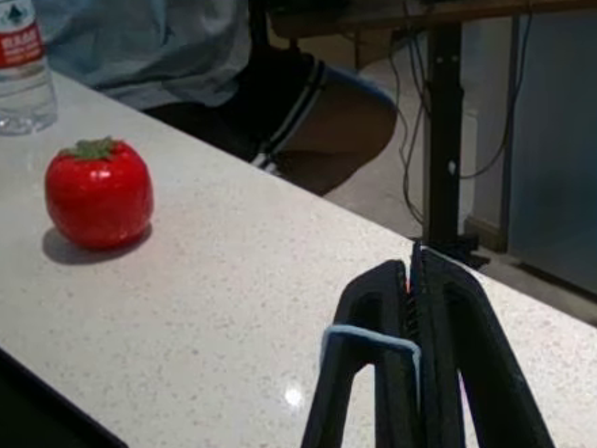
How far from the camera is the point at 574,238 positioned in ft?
6.05

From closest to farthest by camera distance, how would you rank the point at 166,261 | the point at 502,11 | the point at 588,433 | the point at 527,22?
the point at 588,433 → the point at 166,261 → the point at 502,11 → the point at 527,22

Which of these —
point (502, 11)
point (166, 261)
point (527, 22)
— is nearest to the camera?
point (166, 261)

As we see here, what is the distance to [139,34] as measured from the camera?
1.27 m

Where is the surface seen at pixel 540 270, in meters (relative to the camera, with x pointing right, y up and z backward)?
(0.550, -0.108, -1.961)

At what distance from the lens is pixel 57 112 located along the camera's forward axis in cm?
88.6

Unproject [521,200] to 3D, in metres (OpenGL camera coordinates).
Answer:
(0.494, 0.050, -1.927)

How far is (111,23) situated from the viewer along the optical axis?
125.4cm

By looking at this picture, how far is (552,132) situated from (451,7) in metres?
0.64

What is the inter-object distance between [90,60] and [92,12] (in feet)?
0.22

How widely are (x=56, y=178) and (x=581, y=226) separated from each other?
1419 mm

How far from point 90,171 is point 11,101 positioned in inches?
10.08

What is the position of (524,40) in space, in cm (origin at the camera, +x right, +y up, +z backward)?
(45.3, 36.5, -177.6)

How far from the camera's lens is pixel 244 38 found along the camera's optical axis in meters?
1.38

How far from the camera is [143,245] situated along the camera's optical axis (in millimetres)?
640

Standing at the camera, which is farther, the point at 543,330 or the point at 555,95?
the point at 555,95

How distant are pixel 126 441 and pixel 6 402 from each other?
79mm

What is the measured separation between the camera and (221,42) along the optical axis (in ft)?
4.34

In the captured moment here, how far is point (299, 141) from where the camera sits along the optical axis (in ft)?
4.99

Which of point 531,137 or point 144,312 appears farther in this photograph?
point 531,137

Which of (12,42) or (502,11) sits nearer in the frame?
(12,42)

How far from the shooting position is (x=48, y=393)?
0.47 m

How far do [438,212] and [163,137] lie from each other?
0.94 meters
